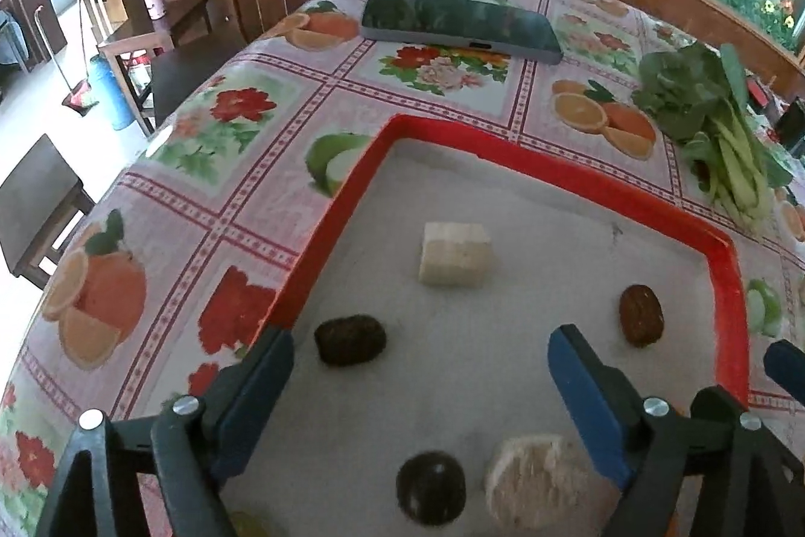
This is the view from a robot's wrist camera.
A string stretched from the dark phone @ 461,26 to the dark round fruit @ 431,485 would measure 29cm.
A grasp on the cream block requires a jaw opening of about 3cm.
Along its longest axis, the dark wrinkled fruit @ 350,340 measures 3cm.
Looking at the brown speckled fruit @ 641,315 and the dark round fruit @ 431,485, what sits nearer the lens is the dark round fruit.
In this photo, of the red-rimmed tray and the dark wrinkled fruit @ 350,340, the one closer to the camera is the dark wrinkled fruit.
